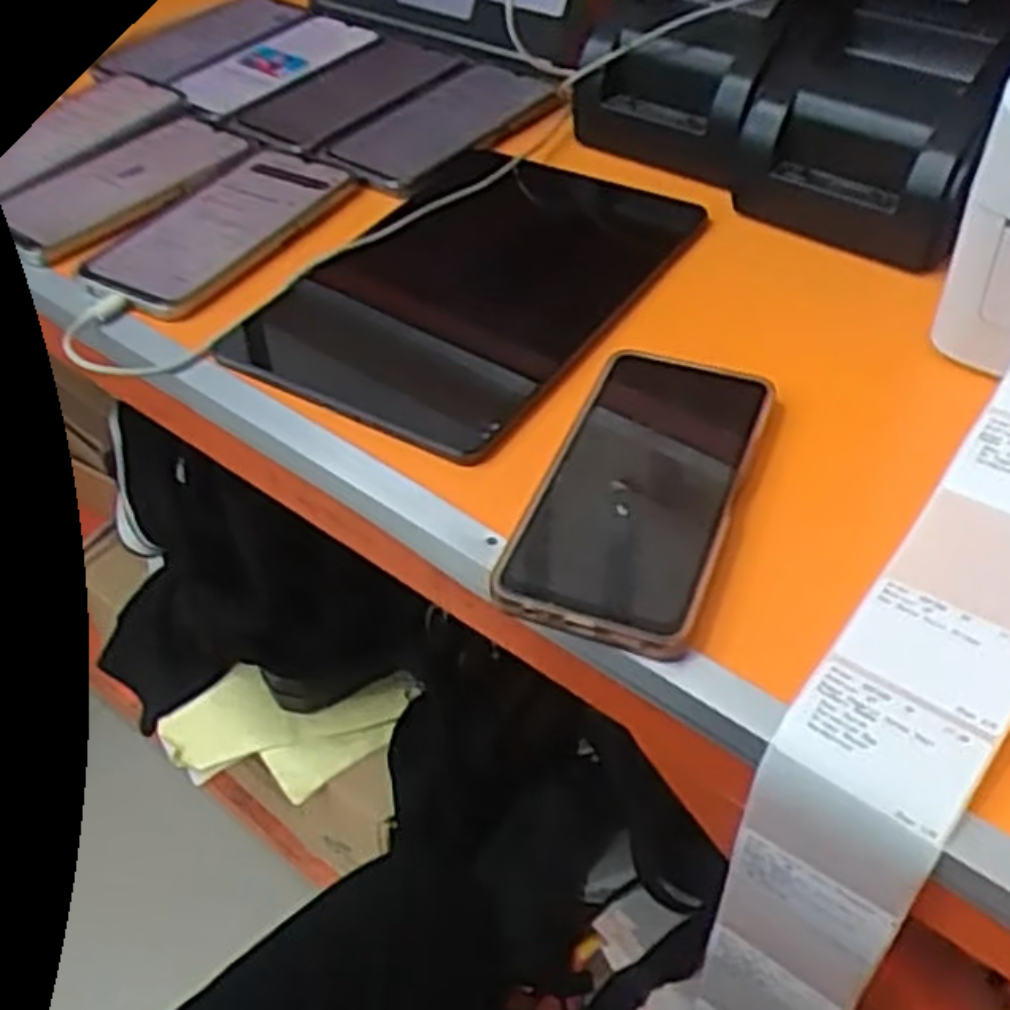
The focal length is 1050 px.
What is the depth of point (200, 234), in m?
0.606
